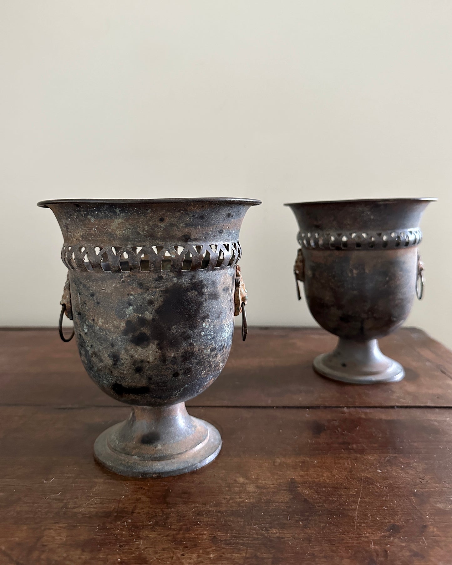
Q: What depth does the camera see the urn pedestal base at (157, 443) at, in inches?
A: The camera is 19.6 inches from the urn pedestal base at (157, 443).
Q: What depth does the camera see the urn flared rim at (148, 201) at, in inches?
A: The camera is 16.4 inches from the urn flared rim at (148, 201).
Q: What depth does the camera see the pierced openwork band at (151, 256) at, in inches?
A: The camera is 17.0 inches from the pierced openwork band at (151, 256).
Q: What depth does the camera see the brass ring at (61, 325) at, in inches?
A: The camera is 20.9 inches from the brass ring at (61, 325).
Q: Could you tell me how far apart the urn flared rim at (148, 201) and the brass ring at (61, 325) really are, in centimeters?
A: Somewhere around 16.8 centimeters.
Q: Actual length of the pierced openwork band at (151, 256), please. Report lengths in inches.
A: Around 4.9 inches long.
